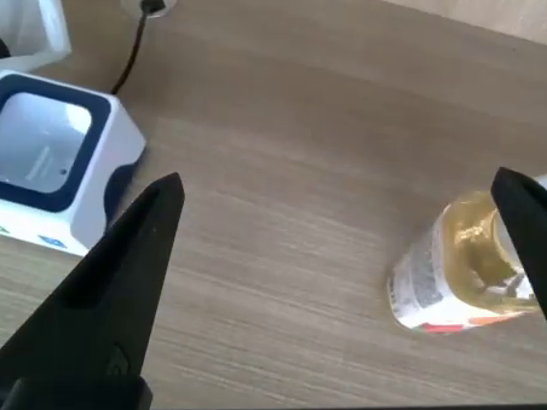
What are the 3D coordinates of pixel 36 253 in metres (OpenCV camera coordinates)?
(-0.179, 0.037, 0.316)

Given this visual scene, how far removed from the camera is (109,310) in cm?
7.6

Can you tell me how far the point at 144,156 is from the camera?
0.344 meters

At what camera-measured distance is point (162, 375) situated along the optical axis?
0.949ft

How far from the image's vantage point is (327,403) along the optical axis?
0.926 ft

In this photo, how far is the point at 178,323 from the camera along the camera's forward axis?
0.304 meters

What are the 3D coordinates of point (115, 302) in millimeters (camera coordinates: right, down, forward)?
(-30, 19, 78)

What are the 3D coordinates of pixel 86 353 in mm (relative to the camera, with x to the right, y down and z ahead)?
(-31, 25, 69)

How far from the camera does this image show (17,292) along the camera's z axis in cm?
30.6

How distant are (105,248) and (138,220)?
0.039ft

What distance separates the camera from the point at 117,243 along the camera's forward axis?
90 millimetres

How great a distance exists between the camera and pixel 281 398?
28.4cm

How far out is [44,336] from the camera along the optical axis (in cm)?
7.0
